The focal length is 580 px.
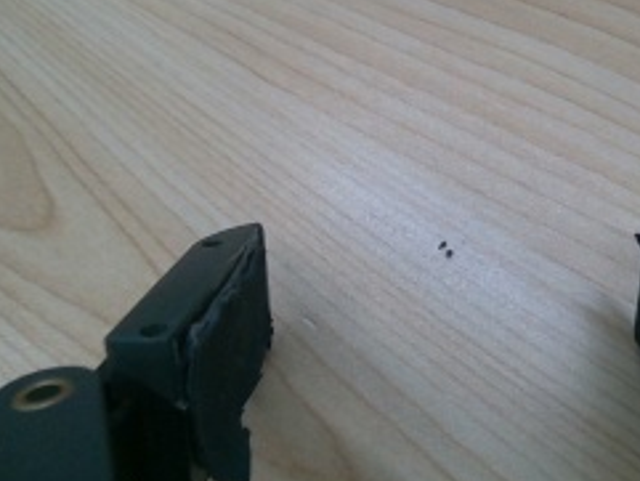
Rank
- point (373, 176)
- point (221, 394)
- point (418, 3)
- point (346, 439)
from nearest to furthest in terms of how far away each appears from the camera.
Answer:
point (221, 394) < point (346, 439) < point (373, 176) < point (418, 3)

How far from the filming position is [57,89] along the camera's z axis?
146 millimetres

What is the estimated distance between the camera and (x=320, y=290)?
0.367 ft

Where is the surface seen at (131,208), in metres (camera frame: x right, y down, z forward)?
(-0.038, -0.007, 0.127)

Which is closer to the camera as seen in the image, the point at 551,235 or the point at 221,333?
the point at 221,333

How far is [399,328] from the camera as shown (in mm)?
106

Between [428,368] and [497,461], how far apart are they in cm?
1.9

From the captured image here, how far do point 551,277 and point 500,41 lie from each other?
0.064 m

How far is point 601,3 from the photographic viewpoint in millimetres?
139

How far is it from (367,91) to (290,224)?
39 mm

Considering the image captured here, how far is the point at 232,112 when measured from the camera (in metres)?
0.136

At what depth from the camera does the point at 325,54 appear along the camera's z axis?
14.1 cm

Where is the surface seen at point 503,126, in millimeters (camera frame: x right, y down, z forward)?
(41, -26, 125)

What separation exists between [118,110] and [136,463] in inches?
3.74

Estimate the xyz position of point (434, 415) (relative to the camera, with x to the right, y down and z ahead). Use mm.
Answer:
(20, 30, 98)

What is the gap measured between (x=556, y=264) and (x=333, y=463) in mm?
55

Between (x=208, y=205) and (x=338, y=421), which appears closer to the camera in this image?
(x=338, y=421)

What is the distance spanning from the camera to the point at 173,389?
2.56 inches

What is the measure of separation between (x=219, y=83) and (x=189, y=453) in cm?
9.6

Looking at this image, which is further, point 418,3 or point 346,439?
point 418,3

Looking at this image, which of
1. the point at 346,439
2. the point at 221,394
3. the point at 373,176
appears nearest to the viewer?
the point at 221,394

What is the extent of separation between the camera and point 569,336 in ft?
0.331

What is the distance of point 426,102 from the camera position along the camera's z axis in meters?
0.131
